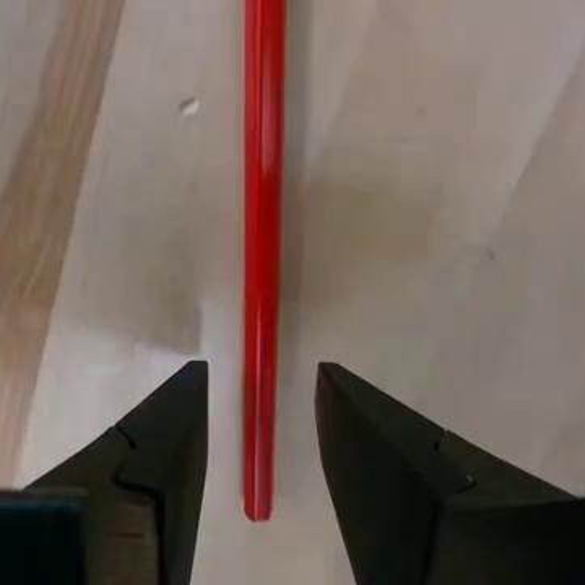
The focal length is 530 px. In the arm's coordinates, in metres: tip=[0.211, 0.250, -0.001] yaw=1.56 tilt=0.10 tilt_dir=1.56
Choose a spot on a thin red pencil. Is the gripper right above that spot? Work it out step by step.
Thin red pencil: at (268, 47)
Spot straight below the gripper: (266, 372)
Gap right in the picture ≈ -0.001 m
Gap up in the picture ≈ 0.065 m
Picture right, in the arm's axes = (cos(yaw), sin(yaw)) = (cos(1.56), sin(1.56)) = (0.011, 1.000)
Picture up, in the arm's axes = (-sin(yaw), cos(yaw)) = (-1.000, 0.011)
Move = gap right × picture right + gap up × picture up = -0.001 × (0.011, 1.000) + 0.065 × (-1.000, 0.011) = (-0.065, 0.000) m
Target = tip + move = (0.211, 0.250) + (-0.065, 0.000) = (0.146, 0.250) m
Length of the move = √((-0.065)² + 0.000²) = 0.065 m
Lined up (within 0.02 m)? 0.065 ≥ 0.02, so no
